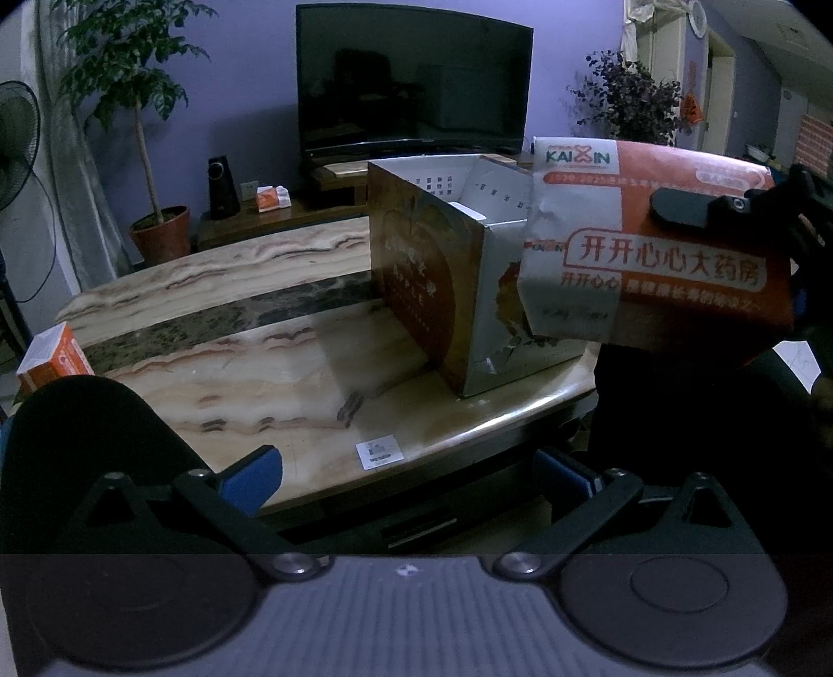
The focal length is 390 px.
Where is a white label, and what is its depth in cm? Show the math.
Position in the image: (379, 452)
Opposite edges: (360, 458), (399, 447)
Span in pixels = sqrt((399 - 360)**2 + (458 - 447)**2) = 41 px
True span ~ 4.4 cm
Distance = focal length * true span / span in pixels = 390 * 4.4 / 41 = 41.9 cm
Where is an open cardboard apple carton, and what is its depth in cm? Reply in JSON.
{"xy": [416, 281], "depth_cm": 49.4}
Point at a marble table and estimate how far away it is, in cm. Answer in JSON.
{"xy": [234, 375], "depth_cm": 49.9}
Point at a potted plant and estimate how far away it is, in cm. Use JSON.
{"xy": [156, 235], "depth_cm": 114.9}
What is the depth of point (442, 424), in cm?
44.0
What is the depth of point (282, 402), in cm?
46.4
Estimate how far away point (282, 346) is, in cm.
54.8
